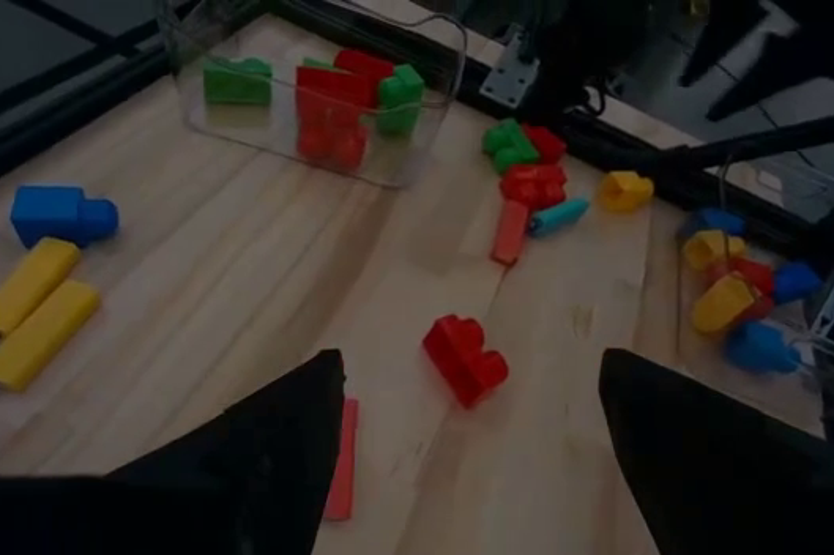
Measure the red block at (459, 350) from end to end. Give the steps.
Actual span ≈ 6.6 cm
Edges: (437, 319), (489, 392)
Apparent span = √((489 − 437)² + (392 − 319)²) = 90 px
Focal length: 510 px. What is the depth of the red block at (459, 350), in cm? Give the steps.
Depth = focal length × actual span / apparent span = 510 × 6.6 / 90 = 37.4 cm
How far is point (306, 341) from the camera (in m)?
0.38
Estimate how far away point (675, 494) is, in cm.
8.1
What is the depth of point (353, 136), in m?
0.46
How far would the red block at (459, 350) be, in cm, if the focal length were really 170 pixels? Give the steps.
Depth = focal length × actual span / apparent span = 170 × 6.6 / 90 = 12.5 cm
